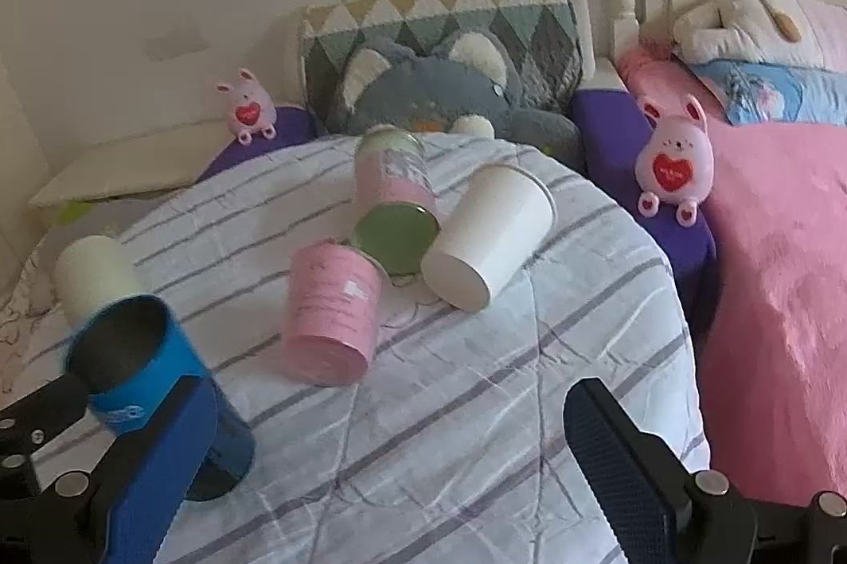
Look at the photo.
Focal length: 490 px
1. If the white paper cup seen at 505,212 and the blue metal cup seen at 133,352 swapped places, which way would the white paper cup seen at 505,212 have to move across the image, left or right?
left
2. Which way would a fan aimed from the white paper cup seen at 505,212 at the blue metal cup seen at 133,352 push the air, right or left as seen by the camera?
left
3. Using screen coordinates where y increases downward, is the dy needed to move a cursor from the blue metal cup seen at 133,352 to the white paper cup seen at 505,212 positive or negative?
negative
